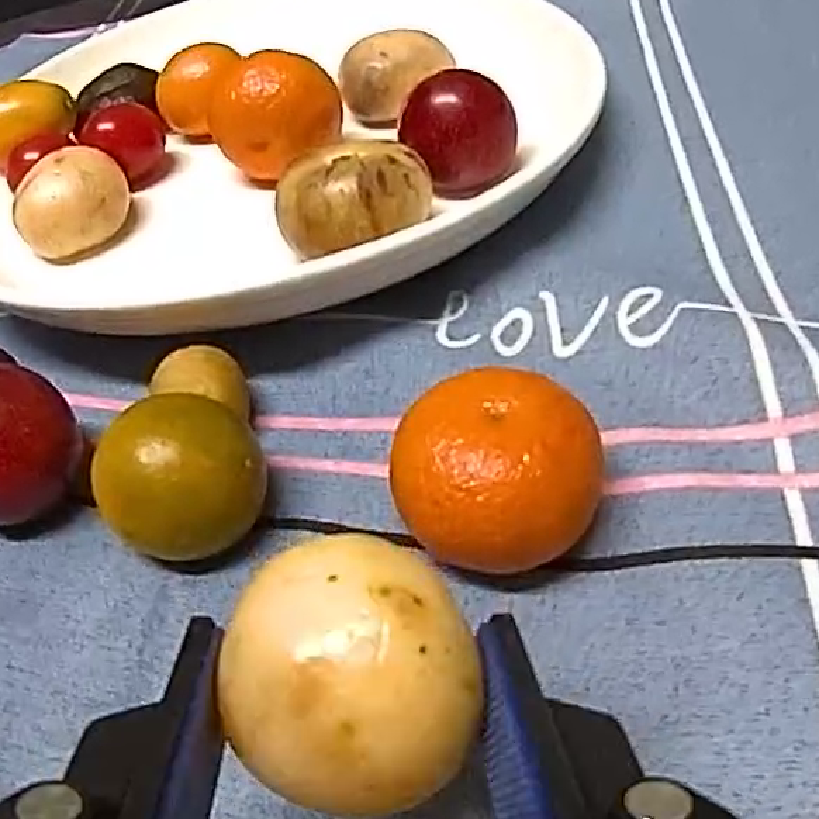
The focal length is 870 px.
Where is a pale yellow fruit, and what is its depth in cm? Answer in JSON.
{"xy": [349, 683], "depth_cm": 9.8}
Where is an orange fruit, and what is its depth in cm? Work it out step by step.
Position in the image: (497, 453)
Edge pixels: (389, 470), (602, 470)
Apparent span = 602 - 389 = 213 px
Actual span ≈ 4.3 cm
Depth = focal length * actual span / apparent span = 870 * 4.3 / 213 = 17.6 cm
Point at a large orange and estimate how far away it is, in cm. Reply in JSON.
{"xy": [279, 104], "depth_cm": 26.9}
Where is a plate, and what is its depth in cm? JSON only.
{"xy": [200, 256], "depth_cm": 27.5}
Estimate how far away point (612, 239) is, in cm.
24.6
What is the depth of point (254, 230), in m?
0.280
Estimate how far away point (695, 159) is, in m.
0.265
